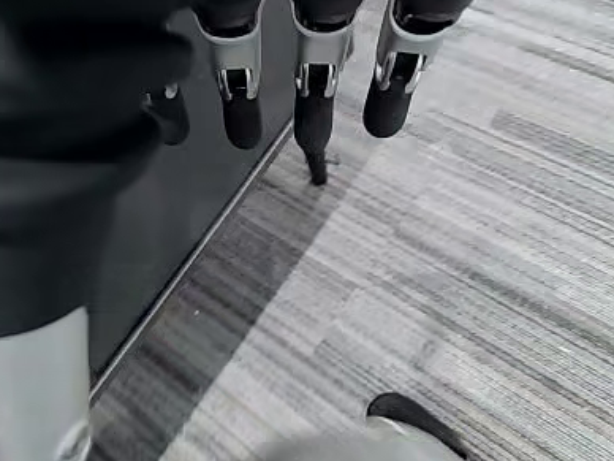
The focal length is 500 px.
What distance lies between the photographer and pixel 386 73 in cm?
14.2

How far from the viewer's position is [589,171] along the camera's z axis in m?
0.683

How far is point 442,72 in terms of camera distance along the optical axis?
76.9 cm

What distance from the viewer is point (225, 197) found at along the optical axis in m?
0.451

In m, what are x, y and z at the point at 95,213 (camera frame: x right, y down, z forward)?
(-0.029, -0.002, 0.066)

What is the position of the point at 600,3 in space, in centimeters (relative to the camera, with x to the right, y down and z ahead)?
(42.2, -32.5, 77.6)

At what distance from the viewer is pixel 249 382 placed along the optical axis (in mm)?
632

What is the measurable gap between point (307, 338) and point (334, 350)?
39mm

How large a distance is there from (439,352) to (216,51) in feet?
1.812

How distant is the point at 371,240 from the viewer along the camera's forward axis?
26.96 inches

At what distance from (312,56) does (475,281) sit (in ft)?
1.854

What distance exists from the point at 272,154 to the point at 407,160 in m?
0.286

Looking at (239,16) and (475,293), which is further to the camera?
(475,293)

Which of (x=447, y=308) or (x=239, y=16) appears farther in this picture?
(x=447, y=308)

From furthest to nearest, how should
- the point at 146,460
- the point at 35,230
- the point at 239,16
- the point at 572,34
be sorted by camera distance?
the point at 572,34
the point at 146,460
the point at 239,16
the point at 35,230

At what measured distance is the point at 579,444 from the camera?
0.564 m

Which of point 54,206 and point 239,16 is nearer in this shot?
point 54,206

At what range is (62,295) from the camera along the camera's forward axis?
0.220 feet

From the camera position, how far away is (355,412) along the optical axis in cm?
60.4

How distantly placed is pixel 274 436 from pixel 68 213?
602mm

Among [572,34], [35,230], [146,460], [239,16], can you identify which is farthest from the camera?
[572,34]

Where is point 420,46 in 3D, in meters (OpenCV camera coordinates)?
(0.027, -0.044, 0.124)

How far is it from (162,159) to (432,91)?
527mm
